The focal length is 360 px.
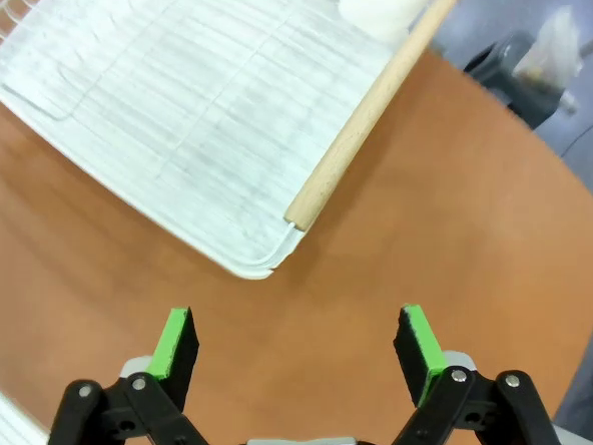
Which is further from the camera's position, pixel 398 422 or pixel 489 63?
pixel 489 63

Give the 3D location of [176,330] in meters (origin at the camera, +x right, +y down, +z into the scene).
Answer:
(-0.043, 0.039, 0.123)

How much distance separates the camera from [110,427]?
8.7cm

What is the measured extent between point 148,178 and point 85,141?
84 mm

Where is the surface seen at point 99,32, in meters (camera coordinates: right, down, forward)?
(-0.224, -0.216, 0.331)

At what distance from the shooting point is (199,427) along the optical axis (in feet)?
0.967

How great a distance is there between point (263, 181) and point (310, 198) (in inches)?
5.84

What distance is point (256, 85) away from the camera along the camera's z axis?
342 millimetres

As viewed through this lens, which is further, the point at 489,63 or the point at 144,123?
the point at 489,63

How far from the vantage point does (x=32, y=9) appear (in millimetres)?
325

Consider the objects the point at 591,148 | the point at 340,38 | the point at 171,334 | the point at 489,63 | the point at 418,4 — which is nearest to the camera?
the point at 171,334

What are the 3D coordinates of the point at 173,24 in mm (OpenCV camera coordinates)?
(-135, -217, 342)

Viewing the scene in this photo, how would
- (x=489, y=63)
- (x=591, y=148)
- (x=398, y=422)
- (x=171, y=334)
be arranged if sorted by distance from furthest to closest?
(x=591, y=148)
(x=489, y=63)
(x=398, y=422)
(x=171, y=334)

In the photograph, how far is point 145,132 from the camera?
32.2 cm

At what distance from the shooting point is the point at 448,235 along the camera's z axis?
0.348m

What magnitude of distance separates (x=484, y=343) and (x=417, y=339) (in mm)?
282

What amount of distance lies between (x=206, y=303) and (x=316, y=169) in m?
0.181

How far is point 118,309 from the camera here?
0.301m

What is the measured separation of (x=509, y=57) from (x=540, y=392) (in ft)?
3.082

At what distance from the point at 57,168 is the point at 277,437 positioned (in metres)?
0.340

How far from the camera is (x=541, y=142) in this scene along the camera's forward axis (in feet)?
1.258

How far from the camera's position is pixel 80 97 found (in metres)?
0.320

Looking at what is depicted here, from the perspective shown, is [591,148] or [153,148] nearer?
[153,148]
